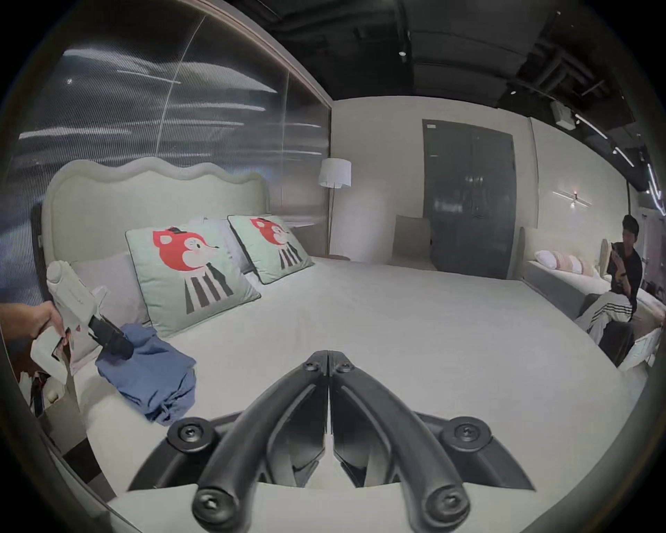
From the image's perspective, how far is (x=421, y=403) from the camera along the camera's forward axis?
0.283 meters

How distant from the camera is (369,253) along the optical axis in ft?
9.227

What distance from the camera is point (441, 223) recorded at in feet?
7.906

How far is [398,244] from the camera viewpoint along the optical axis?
75.41 inches

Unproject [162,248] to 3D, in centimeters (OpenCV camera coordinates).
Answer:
(-55.3, -6.2, 47.9)

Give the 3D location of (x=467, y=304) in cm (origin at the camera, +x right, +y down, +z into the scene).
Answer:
(54.4, 15.1, 67.3)

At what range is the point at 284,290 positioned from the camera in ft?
2.634

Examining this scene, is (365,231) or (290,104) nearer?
(290,104)

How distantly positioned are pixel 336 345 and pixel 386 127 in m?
2.984

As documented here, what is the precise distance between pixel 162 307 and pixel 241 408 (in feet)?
1.259

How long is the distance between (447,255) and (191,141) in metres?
3.012

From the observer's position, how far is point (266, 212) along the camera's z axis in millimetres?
1498

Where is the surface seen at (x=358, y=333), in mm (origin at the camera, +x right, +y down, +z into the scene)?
(69, 181, 517)

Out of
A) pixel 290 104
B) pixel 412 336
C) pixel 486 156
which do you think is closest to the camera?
pixel 412 336

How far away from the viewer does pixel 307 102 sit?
6.219 ft

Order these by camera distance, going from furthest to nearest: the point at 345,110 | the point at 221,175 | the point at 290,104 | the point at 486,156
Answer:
the point at 345,110, the point at 486,156, the point at 290,104, the point at 221,175

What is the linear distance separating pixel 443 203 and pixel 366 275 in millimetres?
2076

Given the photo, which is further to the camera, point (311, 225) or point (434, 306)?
point (311, 225)

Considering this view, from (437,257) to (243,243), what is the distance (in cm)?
251.4

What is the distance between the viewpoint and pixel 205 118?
83.1cm

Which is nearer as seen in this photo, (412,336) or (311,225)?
(412,336)

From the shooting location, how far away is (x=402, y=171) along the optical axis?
241.7 centimetres

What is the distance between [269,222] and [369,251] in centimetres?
196.4
